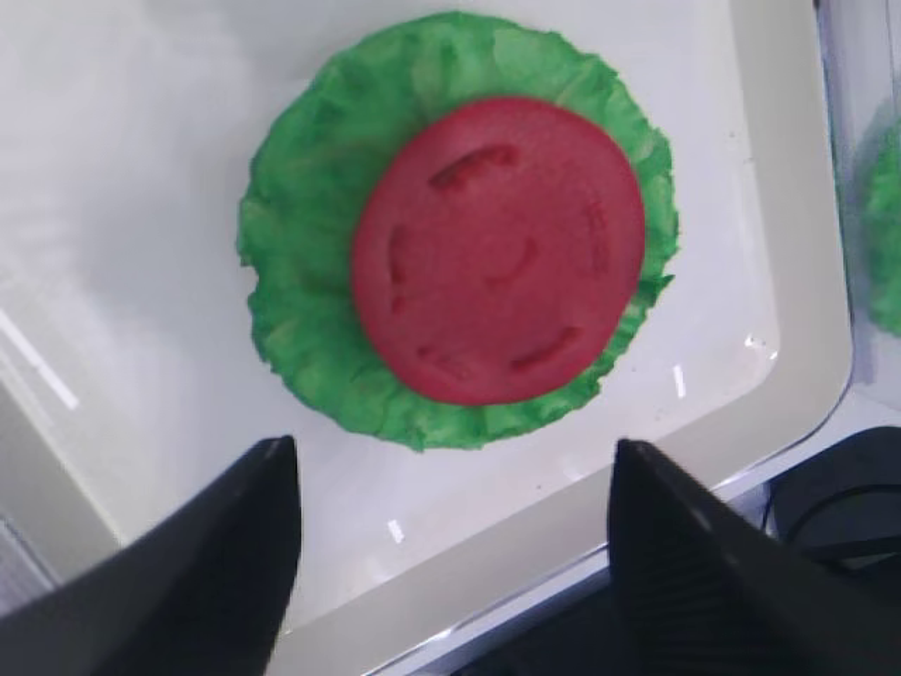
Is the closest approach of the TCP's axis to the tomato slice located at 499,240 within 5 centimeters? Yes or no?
yes
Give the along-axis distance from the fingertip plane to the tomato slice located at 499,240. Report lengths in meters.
0.068 meters
